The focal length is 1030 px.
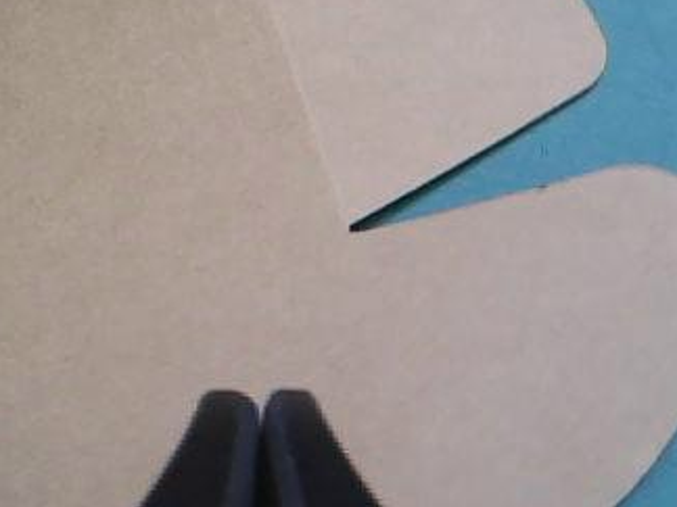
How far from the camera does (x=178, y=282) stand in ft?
0.95

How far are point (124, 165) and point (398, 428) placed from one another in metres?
0.11

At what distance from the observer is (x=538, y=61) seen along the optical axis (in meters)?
0.33

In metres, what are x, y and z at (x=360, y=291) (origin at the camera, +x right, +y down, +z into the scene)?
(0.006, 0.010, 0.291)

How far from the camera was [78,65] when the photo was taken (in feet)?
1.06

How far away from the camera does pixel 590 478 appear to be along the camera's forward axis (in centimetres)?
27.0

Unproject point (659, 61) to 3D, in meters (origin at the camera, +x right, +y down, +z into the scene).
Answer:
(0.099, -0.060, 0.331)

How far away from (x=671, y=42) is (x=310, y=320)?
14.9 centimetres

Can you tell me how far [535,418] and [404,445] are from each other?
0.04 m

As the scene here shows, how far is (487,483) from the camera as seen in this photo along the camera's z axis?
0.27 m

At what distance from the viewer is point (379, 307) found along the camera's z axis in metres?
0.29

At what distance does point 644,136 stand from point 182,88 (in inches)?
5.56

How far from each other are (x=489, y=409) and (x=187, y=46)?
149 mm

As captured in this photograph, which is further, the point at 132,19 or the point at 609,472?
the point at 132,19

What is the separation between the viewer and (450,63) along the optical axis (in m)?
0.33

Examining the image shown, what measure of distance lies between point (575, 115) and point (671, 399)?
0.09 metres

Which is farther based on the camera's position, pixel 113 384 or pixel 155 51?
pixel 155 51

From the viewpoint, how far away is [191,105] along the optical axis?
31.9 cm

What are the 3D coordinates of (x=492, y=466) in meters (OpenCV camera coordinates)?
(0.038, 0.054, 0.271)

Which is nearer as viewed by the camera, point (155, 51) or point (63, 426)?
point (63, 426)

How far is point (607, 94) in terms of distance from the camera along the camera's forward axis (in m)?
0.33
